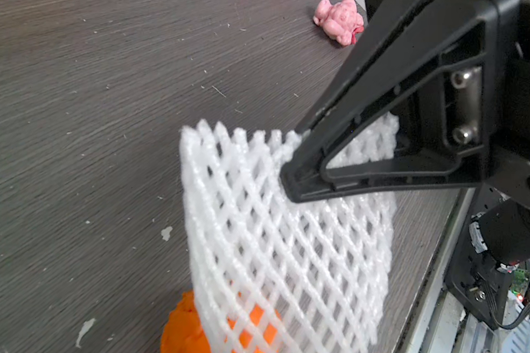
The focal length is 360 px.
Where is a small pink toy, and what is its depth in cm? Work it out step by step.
Location: (339, 18)
Edges: (326, 34), (355, 2)
Size in the image = sqrt((355 - 326)**2 + (34 - 2)**2) = 43 px
True size ~ 6.0 cm
Distance from the camera = focal length * true size / size in the image = 360 * 6.0 / 43 = 50.2 cm
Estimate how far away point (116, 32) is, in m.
0.329
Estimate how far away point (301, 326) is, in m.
0.134
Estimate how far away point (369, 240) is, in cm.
14.2
